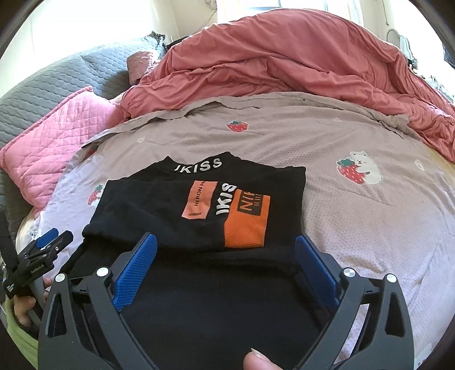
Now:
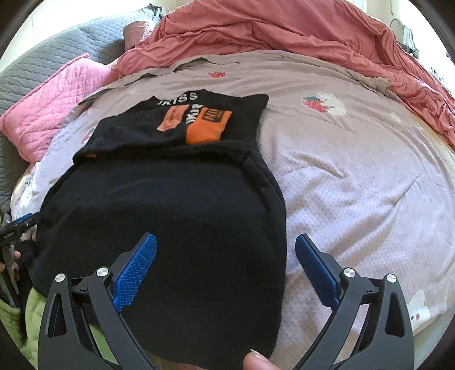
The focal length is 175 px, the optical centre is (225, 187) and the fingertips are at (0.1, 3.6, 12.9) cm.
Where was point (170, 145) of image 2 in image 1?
[204, 250]
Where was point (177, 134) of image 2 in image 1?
[210, 234]
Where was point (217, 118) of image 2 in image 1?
[256, 208]
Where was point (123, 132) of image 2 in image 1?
[139, 216]
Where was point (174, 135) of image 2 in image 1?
[207, 236]
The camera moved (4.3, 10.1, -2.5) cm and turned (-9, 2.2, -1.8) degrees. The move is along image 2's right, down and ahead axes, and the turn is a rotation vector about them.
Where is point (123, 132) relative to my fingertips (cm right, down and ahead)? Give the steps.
In image 1: (139, 216)
Lens distortion: too large to triangulate
Depth by eye ≈ 26.2 cm
Right of the camera ≈ -18.2 cm
Down from the camera ≈ -9.7 cm
From the fingertips = (right, down, depth) - fingertips = (-18.2, -9.7, 26.2) - (0.1, 3.6, 12.9) = (-18.3, -13.3, 13.3) cm
Would the fingertips close on that exact spot? no
